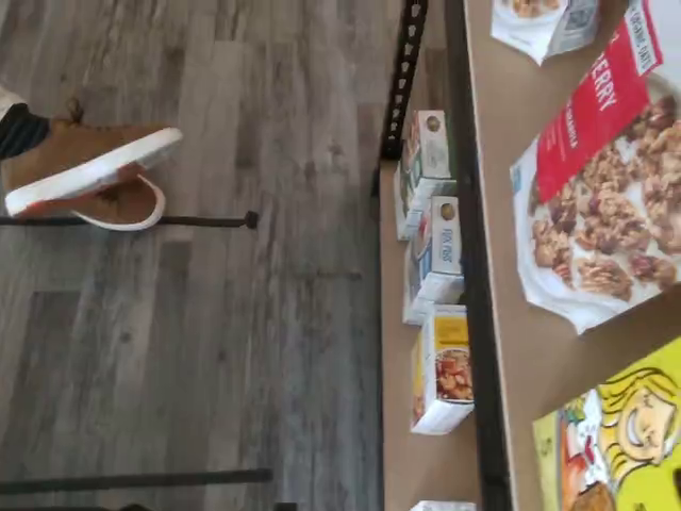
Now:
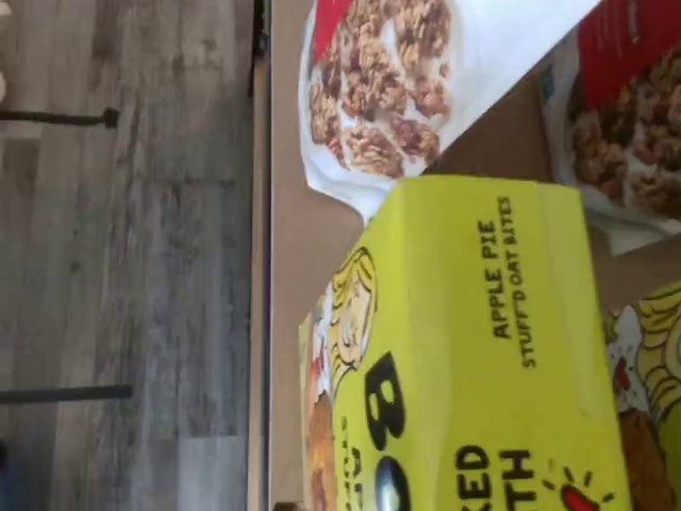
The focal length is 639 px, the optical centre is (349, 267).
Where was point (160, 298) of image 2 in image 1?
[296, 385]
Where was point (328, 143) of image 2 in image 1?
[554, 268]
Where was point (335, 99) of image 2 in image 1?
[568, 235]
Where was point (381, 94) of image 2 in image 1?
[623, 235]
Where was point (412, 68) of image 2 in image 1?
[658, 219]
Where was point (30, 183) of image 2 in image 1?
[183, 280]
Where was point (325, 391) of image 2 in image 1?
[599, 481]
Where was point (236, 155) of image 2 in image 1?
[362, 251]
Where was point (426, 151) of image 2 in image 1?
[660, 279]
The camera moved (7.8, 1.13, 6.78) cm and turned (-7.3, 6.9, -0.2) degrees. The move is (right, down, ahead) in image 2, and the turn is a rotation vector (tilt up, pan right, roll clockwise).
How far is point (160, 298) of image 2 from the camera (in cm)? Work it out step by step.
Same point in image 1: (296, 385)
Lens distortion: small
Without the rotation = (296, 385) rotated by (7.3, -6.9, 0.2) degrees = (218, 303)
Disparity in x = 218 - 160 = 58 px
Pixels from centre = 218 - 349 = -131 px
Depth = (focal length · move right - pixels from centre · move ahead) / disparity = (639 · 7.8 - (-131) · 6.78) / 58 = (4984.2 - (-888.18)) / 58 = 5872.38 / 58 = 101.2 cm
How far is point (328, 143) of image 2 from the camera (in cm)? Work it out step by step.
Same point in image 1: (554, 268)
Lens distortion: small
Without the rotation = (554, 268) rotated by (7.3, -6.9, 0.2) degrees = (473, 188)
Disparity in x = 473 - 328 = 145 px
Pixels from centre = 473 - 349 = 124 px
Depth = (focal length · move right - pixels from centre · move ahead) / disparity = (639 · 7.8 - 124 · 6.78) / 145 = (4984.2 - 840.72) / 145 = 4143.48 / 145 = 28.6 cm
